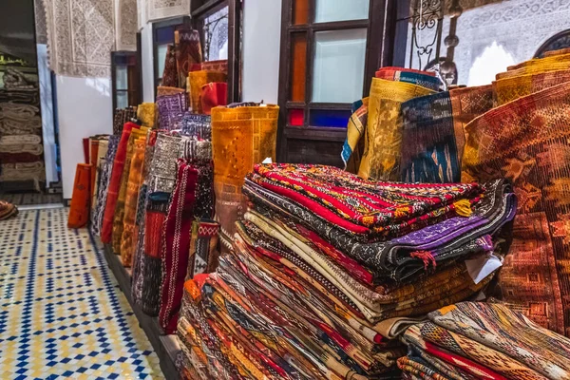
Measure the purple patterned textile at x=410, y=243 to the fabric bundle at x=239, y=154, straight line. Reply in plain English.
The segment joining the purple patterned textile at x=410, y=243 and the fabric bundle at x=239, y=154 has a length of 137 cm.

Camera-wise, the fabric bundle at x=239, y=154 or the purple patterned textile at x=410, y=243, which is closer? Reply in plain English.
Of the fabric bundle at x=239, y=154 and the purple patterned textile at x=410, y=243, the shallower in depth is the purple patterned textile.

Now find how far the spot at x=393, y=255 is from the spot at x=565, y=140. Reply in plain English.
The spot at x=565, y=140 and the spot at x=393, y=255 are 65 cm apart.

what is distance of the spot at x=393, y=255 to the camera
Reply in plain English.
From where the picture was taken, the spot at x=393, y=255 is about 142 cm away.

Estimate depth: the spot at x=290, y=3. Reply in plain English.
Relative to the camera, the spot at x=290, y=3 sits at a depth of 281 cm.

